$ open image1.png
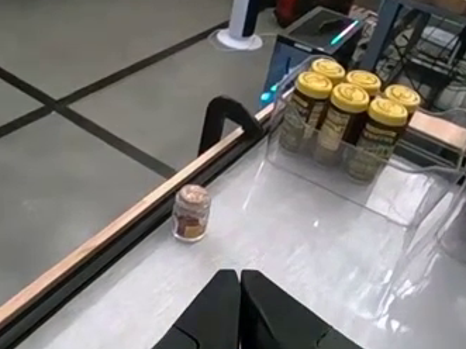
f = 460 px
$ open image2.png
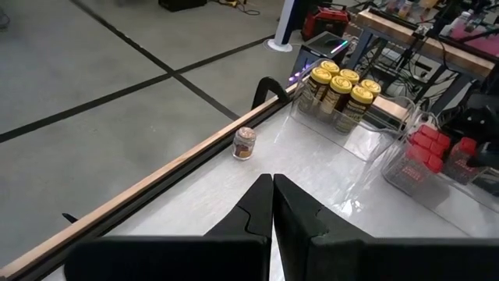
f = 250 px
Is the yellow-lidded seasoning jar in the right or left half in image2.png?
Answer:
Right
